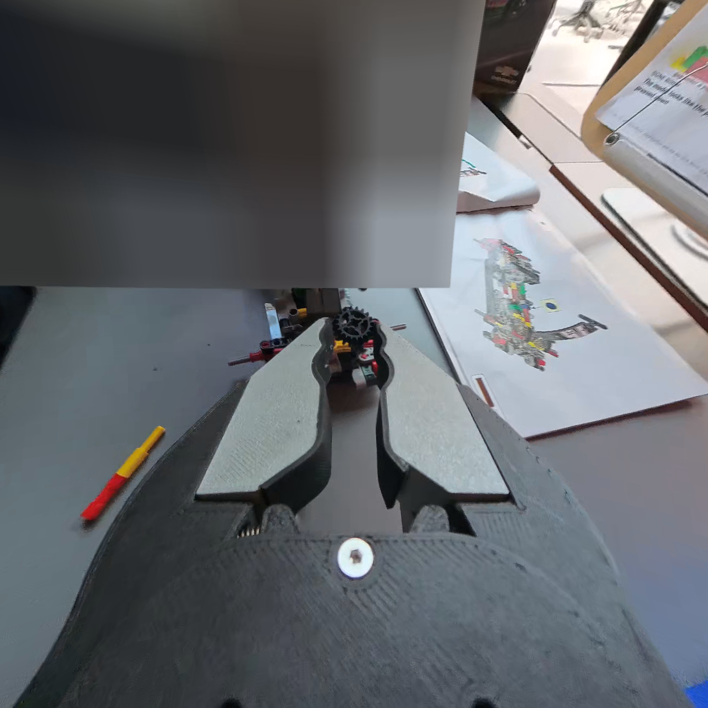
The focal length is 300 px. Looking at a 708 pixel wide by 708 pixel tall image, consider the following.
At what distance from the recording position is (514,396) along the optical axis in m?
0.223

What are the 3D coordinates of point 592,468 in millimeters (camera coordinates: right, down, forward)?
(161, 77, 200)

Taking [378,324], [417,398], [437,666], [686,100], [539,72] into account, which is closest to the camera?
[437,666]

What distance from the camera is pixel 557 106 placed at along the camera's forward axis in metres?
0.555

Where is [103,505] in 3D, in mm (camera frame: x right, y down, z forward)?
(-140, 85, 167)

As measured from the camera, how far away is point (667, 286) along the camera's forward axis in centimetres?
30.8

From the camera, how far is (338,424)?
0.205 m

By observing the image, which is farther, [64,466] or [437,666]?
[64,466]

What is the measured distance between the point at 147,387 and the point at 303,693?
22.3 cm

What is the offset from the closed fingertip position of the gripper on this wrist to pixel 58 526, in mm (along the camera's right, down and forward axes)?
(-162, 109, 11)

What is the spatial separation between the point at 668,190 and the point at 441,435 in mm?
370

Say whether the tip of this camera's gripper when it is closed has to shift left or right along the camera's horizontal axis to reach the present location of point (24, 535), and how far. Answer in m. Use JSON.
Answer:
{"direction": "left", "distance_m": 0.178}

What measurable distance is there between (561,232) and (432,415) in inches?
14.71

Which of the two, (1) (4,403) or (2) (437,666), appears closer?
(2) (437,666)

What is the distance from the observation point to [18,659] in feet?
0.447

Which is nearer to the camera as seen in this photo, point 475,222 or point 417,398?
point 417,398

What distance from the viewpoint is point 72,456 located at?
18.3cm

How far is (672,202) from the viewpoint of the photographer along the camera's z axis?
0.271 m

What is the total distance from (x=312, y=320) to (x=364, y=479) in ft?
0.355

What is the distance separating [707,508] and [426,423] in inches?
9.80

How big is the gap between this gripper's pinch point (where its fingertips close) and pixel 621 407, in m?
0.221

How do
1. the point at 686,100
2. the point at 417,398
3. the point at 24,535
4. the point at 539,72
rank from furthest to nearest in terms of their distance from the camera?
the point at 539,72 → the point at 686,100 → the point at 24,535 → the point at 417,398

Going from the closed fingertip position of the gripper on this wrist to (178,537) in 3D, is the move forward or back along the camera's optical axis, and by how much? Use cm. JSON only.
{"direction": "back", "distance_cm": 9.7}

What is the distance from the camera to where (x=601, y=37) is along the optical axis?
3.460 metres

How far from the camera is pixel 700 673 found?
14.9 cm

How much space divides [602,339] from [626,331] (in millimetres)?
28

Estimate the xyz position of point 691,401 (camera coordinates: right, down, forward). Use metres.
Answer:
(0.266, 0.038, 0.234)
